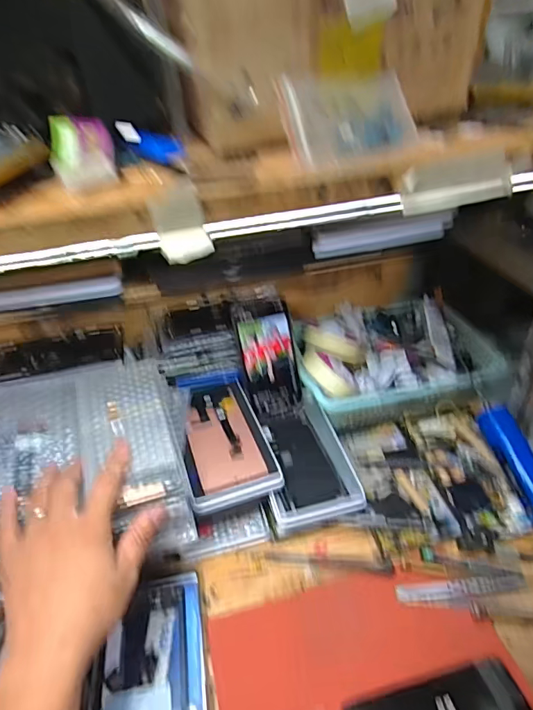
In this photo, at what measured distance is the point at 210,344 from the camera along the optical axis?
0.576 metres

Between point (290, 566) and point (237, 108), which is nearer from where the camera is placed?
point (237, 108)

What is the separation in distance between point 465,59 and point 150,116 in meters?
0.195

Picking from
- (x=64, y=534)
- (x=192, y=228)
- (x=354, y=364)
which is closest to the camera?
(x=192, y=228)

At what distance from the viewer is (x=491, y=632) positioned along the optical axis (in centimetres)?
40.6

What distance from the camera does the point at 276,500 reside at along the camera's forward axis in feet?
1.621

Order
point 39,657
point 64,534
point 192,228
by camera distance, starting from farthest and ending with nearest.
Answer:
point 64,534
point 39,657
point 192,228

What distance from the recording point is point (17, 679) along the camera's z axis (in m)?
0.300

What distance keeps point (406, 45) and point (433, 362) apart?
1.518 feet

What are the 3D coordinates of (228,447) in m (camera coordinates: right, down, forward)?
(-0.043, 0.106, 0.516)

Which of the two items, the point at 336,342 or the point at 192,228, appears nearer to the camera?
the point at 192,228

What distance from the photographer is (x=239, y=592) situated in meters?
0.452

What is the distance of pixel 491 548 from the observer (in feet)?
1.515

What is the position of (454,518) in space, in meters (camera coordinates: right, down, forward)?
(0.208, 0.180, 0.498)

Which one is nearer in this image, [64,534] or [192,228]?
[192,228]

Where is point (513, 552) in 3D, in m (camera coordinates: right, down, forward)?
(0.249, 0.199, 0.454)

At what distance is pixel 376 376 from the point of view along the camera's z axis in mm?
619

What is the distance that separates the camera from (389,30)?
0.250 metres

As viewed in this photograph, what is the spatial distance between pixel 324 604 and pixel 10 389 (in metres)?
0.403

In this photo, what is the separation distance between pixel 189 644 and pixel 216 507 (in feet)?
0.400

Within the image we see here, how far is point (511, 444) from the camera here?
0.511m

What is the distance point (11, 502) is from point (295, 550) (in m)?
0.281

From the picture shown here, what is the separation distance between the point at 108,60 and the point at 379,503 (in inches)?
19.10
